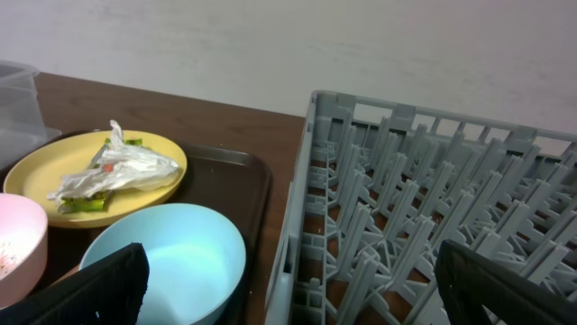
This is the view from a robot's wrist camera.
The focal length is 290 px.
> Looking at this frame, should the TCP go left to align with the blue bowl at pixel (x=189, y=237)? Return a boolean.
True
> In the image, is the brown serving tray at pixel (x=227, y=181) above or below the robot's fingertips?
Above
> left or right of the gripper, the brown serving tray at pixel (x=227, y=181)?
left
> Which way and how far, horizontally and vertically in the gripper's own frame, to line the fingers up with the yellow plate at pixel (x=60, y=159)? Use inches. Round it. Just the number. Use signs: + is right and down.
[-11, 3]
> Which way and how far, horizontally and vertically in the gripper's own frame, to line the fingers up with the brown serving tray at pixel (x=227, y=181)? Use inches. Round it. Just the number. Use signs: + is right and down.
[-3, 5]
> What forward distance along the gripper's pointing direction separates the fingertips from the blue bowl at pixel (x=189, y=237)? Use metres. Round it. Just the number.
0.15
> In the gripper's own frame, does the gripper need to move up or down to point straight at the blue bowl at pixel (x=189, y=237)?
down
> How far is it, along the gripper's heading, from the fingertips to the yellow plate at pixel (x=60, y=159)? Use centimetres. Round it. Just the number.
26
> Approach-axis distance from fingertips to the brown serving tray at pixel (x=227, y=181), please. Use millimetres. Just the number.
273
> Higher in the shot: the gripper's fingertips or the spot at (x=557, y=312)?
The gripper's fingertips
